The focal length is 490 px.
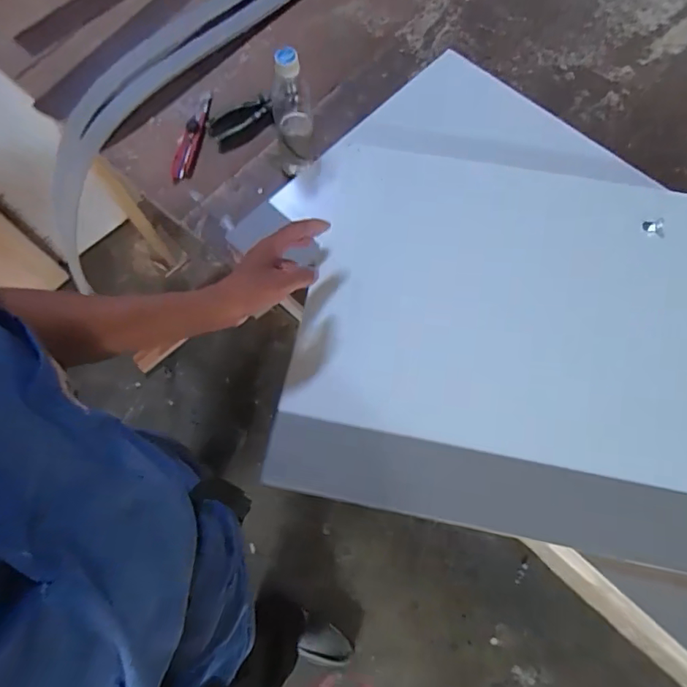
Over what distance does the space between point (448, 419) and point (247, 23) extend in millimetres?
809

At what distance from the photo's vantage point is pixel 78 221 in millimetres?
1516

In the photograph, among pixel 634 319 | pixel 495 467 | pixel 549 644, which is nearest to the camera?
pixel 495 467

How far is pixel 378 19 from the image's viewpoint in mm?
891

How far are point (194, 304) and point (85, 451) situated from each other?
22.0cm

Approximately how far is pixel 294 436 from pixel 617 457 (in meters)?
0.44

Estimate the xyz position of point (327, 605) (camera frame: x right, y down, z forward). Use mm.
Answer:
(-41, 680, 1277)

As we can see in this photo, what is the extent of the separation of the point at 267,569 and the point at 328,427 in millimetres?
887

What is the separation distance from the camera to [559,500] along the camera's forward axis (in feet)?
1.71

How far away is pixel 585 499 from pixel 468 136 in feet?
1.68

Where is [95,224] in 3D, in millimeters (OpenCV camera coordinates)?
(-774, -373, 1536)

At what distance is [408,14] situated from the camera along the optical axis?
2.886 ft

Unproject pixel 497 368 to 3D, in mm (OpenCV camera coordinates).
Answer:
(234, 38, 749)

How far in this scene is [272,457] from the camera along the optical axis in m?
0.56

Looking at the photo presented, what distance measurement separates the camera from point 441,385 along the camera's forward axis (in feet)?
2.52

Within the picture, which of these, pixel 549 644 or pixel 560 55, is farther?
pixel 549 644

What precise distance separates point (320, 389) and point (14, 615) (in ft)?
1.94

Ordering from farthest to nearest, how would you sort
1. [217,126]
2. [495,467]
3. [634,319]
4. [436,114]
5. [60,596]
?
[217,126]
[436,114]
[634,319]
[495,467]
[60,596]

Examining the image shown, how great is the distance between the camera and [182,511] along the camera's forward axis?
0.43m

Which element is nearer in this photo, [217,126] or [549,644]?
[217,126]

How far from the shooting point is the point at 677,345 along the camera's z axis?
629 millimetres

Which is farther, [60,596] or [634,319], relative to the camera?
[634,319]

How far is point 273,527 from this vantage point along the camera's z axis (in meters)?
1.33
